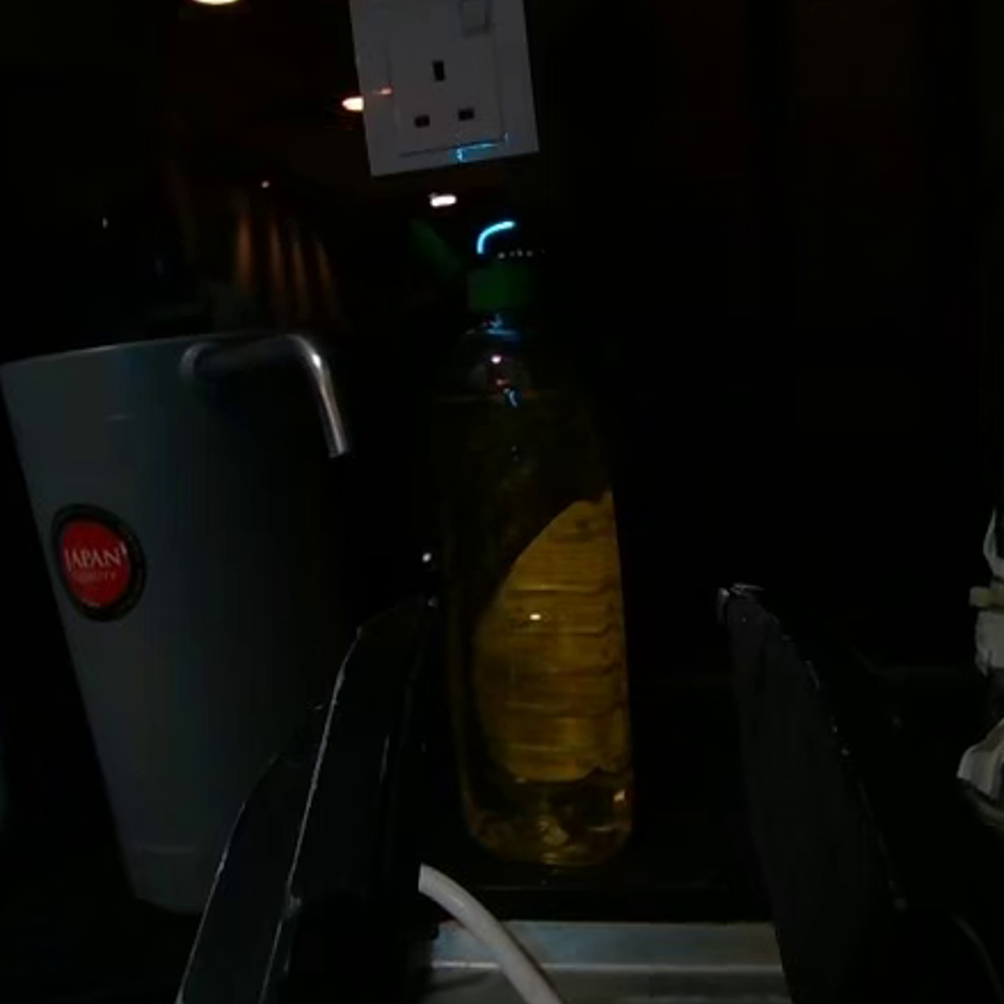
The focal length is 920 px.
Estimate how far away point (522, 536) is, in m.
0.401
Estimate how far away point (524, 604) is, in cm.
40.8
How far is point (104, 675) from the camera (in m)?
0.368
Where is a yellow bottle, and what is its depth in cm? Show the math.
Location: (531, 547)
Edge pixels: (509, 263), (551, 863)
Size in pixels = √((551 - 509)² + (863 - 263)²) = 601 px
True size ≈ 26.6 cm
Distance = focal length × true size / size in pixels = 920 × 26.6 / 601 = 40.7 cm
